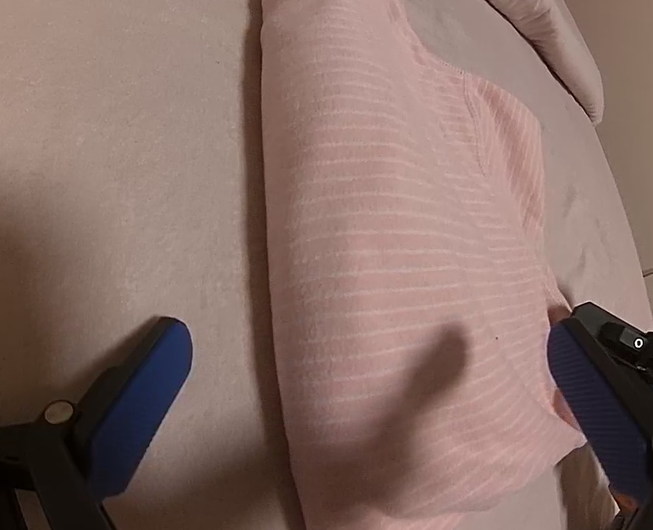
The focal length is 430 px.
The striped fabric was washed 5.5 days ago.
[request] the spot at (470, 420) further than 0.2 meters from cam
Reply YES or NO.
[reply] NO.
[request] The pale pink bed sheet at (26, 59) closer than 0.2 meters to the lens? Reply YES or NO.
[reply] YES.
[request] distance camera the spot at (481, 41)
[reply] ~0.372 meters.
[request] Estimate the distance between the camera and the spot at (204, 361).
[reply] ~0.110 meters.
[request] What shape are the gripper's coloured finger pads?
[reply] They are elongated with rounded ends.
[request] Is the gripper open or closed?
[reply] It is open.
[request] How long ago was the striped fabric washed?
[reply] 5.5 days ago
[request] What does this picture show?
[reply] A gripper with blue pads is held above a pink striped piece of fabric lying on a plain, pale surface, with a pillow-like item in the upper right corner.
